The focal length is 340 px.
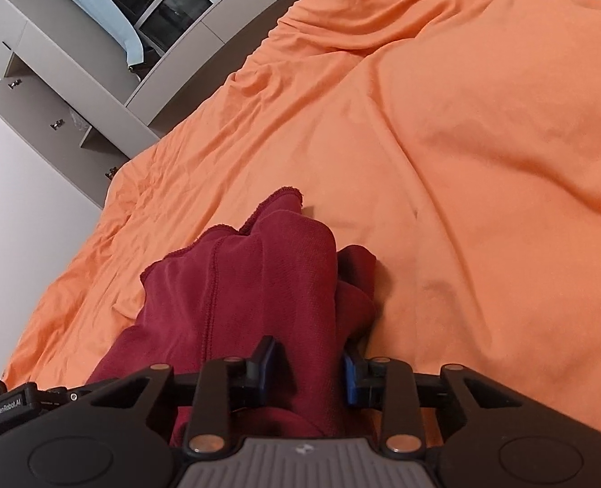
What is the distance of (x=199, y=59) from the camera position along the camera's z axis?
4.827 feet

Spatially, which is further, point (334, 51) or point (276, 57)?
point (276, 57)

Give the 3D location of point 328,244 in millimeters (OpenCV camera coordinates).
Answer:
(13, 0, 158)

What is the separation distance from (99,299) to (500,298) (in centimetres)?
81.1

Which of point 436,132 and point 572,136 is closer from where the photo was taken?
point 572,136

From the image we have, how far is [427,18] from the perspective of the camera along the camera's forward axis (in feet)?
1.333

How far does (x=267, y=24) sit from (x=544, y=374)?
1811mm

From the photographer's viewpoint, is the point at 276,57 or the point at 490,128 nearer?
the point at 490,128

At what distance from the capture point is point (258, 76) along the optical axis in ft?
2.225

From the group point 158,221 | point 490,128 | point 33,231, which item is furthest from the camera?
point 33,231

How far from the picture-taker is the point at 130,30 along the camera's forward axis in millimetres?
1616

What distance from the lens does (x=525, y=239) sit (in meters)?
0.133

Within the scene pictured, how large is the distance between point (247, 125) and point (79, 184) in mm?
1743

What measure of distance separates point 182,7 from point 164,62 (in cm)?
83.7

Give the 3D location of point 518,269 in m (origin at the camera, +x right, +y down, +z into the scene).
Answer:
(0.097, 0.010, 0.127)

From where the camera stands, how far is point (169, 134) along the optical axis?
45.03 inches

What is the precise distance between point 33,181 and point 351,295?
7.244 feet

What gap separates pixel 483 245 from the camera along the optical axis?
0.146 m

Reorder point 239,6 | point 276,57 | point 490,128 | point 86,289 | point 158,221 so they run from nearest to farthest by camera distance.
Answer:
point 490,128, point 276,57, point 158,221, point 86,289, point 239,6

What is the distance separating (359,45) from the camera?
0.524 metres

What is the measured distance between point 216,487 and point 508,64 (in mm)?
249

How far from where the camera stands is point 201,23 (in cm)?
133.6

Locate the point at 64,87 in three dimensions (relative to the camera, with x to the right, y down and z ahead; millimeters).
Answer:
(-1462, -1004, 1533)
